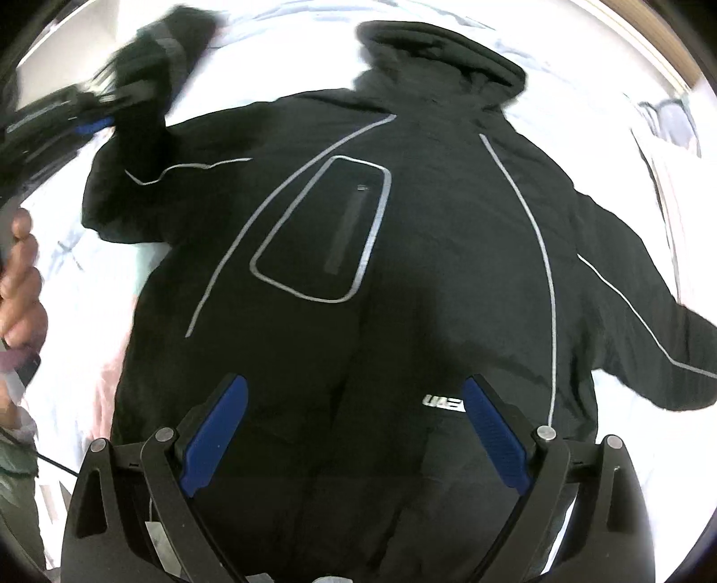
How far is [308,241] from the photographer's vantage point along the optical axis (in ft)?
0.881

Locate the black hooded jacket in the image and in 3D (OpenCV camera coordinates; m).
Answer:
[403,278], at (0.043, -0.019, 0.259)

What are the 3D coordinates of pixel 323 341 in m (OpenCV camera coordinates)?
(-0.032, 0.038, 0.244)

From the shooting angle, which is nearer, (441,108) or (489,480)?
(489,480)

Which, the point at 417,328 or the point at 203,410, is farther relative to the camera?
the point at 417,328

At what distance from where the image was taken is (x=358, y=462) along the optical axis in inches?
8.46

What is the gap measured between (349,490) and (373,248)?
23.4 cm

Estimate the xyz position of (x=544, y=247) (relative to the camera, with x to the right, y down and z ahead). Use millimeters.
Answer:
(212, -59, 258)

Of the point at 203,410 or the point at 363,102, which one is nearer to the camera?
the point at 203,410

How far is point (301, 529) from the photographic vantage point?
19.7 cm

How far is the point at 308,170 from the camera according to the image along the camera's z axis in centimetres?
28.4

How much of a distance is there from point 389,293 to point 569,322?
0.211 meters

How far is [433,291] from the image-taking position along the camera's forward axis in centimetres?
25.6

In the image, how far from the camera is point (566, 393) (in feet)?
0.740

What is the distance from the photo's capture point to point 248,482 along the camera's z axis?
209 mm

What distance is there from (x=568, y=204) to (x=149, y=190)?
0.563 meters

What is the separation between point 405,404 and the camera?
0.747 ft

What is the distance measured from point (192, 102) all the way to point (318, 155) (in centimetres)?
31.8
